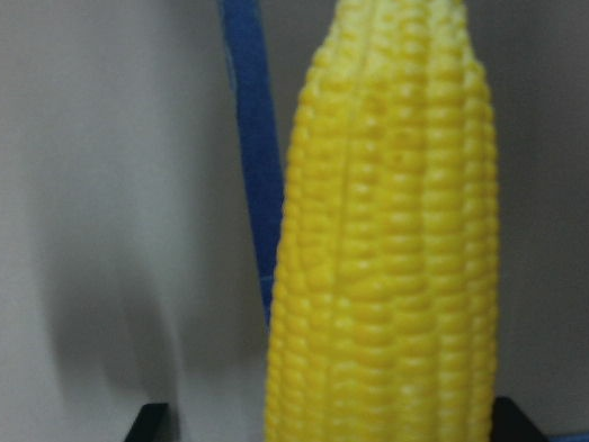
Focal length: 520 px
Where along the depth axis is the spot at pixel 542,430, counting from the camera? Answer in cm. Just the number. 15.3
Tell me how far into the scene the corn at 387,271 sits, measured from the camera. Answer in cm. Just the number. 9.9
Please tell me the depth of the spot at pixel 470,119 as seen from the camera. Answer in cm. Just the number. 9.8
Which has the larger depth value, the spot at pixel 394,10 or the spot at pixel 550,402? spot at pixel 550,402
What's the depth to the spot at pixel 6,150? Answer in cm. Just the number. 13.5
Please tell me the depth of the spot at pixel 336,61 as seen from the camera. Answer in cm. Just the number. 9.9
The spot at pixel 302,74 is how far from the camera? Answer in cm. Just the number. 13.2
